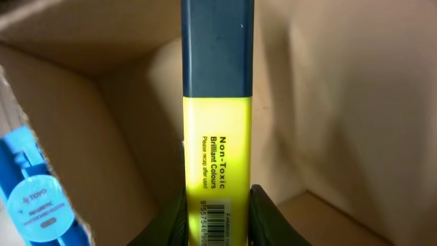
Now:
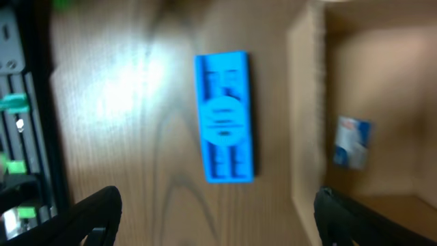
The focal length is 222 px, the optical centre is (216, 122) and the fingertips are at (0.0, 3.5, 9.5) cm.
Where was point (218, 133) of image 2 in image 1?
[40, 226]
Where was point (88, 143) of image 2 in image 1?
out of view
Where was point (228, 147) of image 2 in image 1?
[61, 236]
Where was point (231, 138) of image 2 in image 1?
[58, 224]
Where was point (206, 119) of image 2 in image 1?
[20, 215]
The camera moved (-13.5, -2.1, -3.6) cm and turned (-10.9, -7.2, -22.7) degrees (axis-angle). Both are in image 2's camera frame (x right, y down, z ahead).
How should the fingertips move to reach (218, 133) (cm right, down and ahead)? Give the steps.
Match in image 1: (40, 226)
Lens distortion: small
With the camera's turn undone = (40, 226) rotated by (10.9, 7.2, 22.7) degrees = (72, 113)
Shift in x = 72 - 218 = -146 px
Pixels from centre = 72 - 216 = -144 px
Depth = (focal length * move right - pixels from centre * move ahead) / shift = (222 * (-13.5) - (-144) * (-3.6)) / (-146) = (-2997 - 518.4) / (-146) = -3515.4 / (-146) = 24.1 cm
Right of the camera = (x - centre x) * depth / focal length = (218 - 216) * 24.1 / 222 = 0.2 cm
Down from the camera = (y - centre y) * depth / focal length = (133 - 122) * 24.1 / 222 = 1.2 cm
Offset = (right, down, depth) - fingertips = (0.2, 1.2, 24.1) - (0.0, 3.5, 9.5) = (0.2, -2.3, 14.6) cm
Between the fingers? no
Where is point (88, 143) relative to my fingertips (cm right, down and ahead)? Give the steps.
Match in image 1: out of view, so can't triangulate
Depth by eye ~ 28.6 cm
Right of the camera = (x - centre x) * depth / focal length = (88 - 216) * 28.6 / 222 = -16.5 cm
Down from the camera = (y - centre y) * depth / focal length = (143 - 122) * 28.6 / 222 = 2.7 cm
Offset = (right, down, depth) - fingertips = (-16.5, 2.7, 28.6) - (0.0, 3.5, 9.5) = (-16.5, -0.8, 19.1) cm
Between the fingers? no
